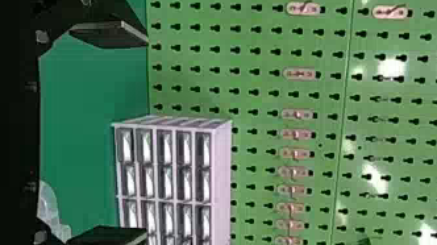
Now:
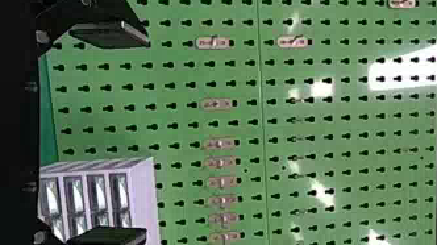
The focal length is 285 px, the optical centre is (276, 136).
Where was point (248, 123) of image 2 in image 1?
[329, 97]
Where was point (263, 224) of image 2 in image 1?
[330, 201]
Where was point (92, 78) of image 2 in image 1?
[184, 38]
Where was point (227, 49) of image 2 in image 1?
[317, 16]
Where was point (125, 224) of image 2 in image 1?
[206, 181]
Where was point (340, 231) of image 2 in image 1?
[410, 222]
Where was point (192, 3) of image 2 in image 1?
out of view
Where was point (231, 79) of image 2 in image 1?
[317, 49]
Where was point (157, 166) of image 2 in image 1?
[234, 130]
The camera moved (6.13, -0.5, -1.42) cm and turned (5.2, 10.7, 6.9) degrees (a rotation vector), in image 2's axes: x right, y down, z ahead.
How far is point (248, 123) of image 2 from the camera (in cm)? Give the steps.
Same point in image 1: (329, 97)
Lens distortion: small
Without the rotation = (329, 97) rotated by (-5.2, -10.7, -6.9) degrees = (272, 121)
Shift in x = 272 - 248 = 24 px
Pixels from centre = 272 - 276 = -4 px
Depth = (focal length · move right - pixels from centre · move ahead) / shift = (285 · 6.13 - (-4) · (-1.42)) / 24 = (1747.05 - 5.68) / 24 = 1741.37 / 24 = 72.6 cm
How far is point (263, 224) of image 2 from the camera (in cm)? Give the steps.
Same point in image 1: (330, 201)
Lens distortion: small
Without the rotation = (330, 201) rotated by (-5.2, -10.7, -6.9) degrees = (286, 223)
Shift in x = 286 - 263 = 23 px
Pixels from centre = 286 - 276 = 10 px
Depth = (focal length · move right - pixels from centre · move ahead) / shift = (285 · 6.13 - 10 · (-1.42)) / 23 = (1747.05 - (-14.2)) / 23 = 1761.25 / 23 = 76.6 cm
